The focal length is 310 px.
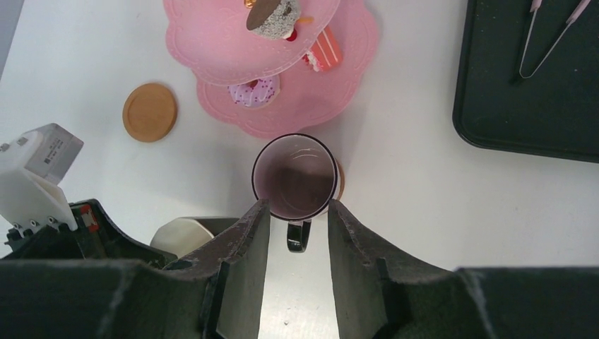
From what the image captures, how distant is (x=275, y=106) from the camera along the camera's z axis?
413mm

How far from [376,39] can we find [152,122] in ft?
1.105

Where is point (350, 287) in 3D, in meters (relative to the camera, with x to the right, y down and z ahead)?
(0.013, 0.032, 0.082)

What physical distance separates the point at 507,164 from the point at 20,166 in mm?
448

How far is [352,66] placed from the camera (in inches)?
15.42

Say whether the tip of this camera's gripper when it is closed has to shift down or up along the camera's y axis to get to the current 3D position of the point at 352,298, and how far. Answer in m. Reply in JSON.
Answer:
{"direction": "down", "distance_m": 0.017}

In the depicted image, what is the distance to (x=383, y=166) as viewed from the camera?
38.2cm

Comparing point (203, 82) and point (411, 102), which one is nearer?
point (411, 102)

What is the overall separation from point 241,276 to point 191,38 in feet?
1.079

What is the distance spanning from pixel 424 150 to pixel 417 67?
10.8 cm

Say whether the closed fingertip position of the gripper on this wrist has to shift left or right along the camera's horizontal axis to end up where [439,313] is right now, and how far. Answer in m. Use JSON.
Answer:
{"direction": "right", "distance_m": 0.019}

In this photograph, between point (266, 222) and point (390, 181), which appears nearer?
point (266, 222)

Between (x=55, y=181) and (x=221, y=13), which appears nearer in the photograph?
(x=55, y=181)

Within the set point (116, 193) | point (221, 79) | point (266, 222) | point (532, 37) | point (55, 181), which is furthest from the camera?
point (116, 193)

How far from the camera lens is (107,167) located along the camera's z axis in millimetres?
462

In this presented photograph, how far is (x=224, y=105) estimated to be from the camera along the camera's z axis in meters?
0.424

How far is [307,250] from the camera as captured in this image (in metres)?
0.390

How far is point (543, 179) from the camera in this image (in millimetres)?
345

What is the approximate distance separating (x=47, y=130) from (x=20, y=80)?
17.89 inches

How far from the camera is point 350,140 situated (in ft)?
1.292

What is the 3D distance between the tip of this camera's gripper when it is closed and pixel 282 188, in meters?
0.238

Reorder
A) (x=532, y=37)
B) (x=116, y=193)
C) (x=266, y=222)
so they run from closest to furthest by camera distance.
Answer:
(x=266, y=222) → (x=532, y=37) → (x=116, y=193)

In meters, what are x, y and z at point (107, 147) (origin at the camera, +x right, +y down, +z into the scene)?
(-0.300, -0.034, 0.466)

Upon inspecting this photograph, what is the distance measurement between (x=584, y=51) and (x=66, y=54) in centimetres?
73.7

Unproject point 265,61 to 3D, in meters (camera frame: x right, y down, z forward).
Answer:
(-0.037, -0.110, 0.308)

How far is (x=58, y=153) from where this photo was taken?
20.9 cm

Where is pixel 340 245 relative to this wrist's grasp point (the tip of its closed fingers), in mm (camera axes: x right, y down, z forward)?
(14, 8, -49)
